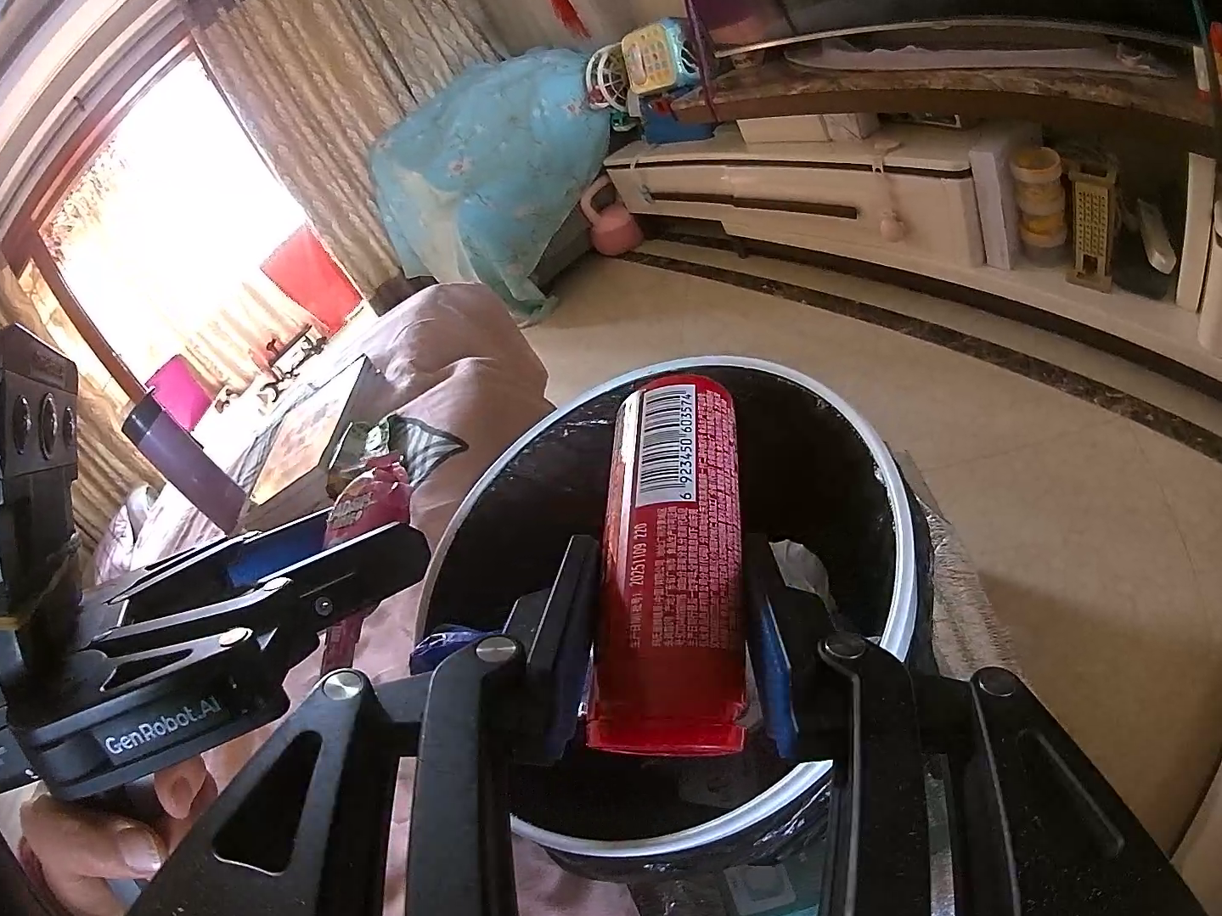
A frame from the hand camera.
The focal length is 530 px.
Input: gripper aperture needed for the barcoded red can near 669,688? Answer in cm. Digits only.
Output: 2.8
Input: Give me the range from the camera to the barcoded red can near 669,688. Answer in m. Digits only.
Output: 0.087
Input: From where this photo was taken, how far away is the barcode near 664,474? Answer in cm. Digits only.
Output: 11.4
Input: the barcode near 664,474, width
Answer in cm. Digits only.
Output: 1.3
